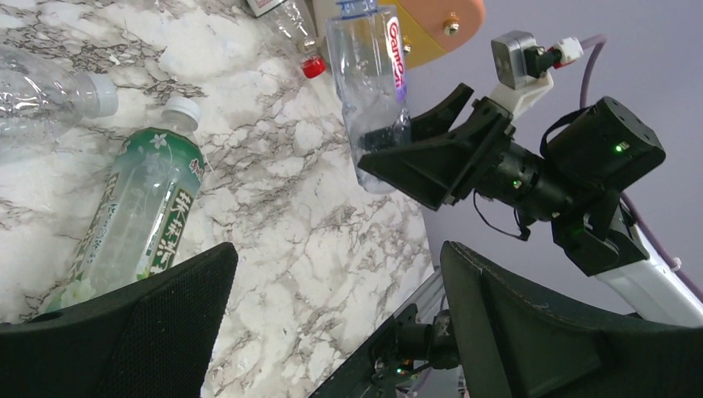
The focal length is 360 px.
Measured sideways from the fingers, the position of the label seen at <394, 39> is four centimetres right.
The remaining forward travel before the fingers are even with the label seen at <394, 39> is eighteen centimetres.
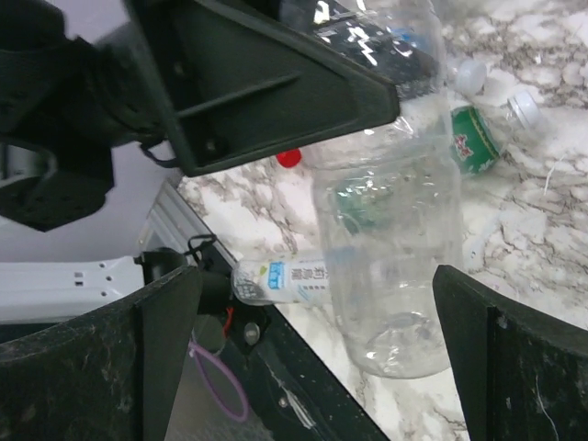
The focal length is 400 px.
Measured sideways from the fingers, the position of the blue label seen at <277, 266> is six centimetres left.
The remaining forward travel before the fingers are even with the blue label seen at <277, 266> is eighteen centimetres.
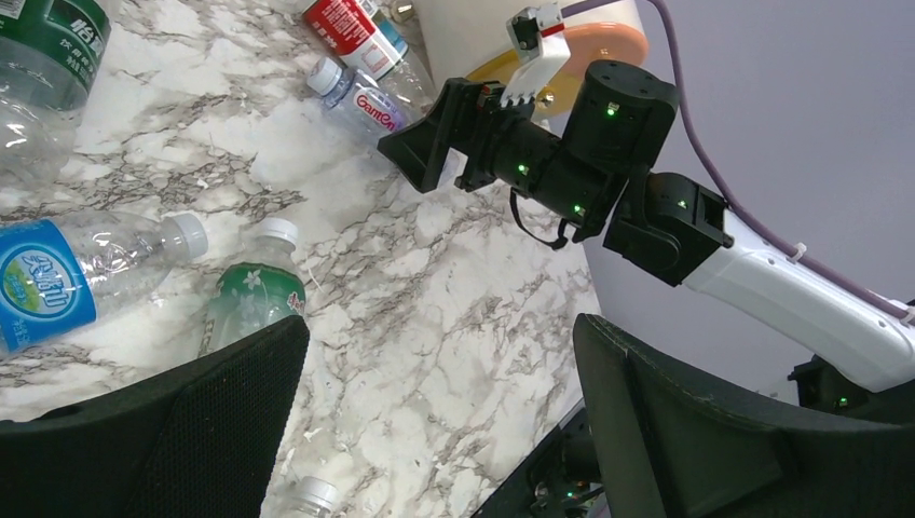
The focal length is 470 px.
Measured sideways from the fingers, the position of the label seen at <45, 301> is twenty-one centimetres left.
The remaining forward travel before the fingers are even with the label seen at <45, 301> is six centimetres.
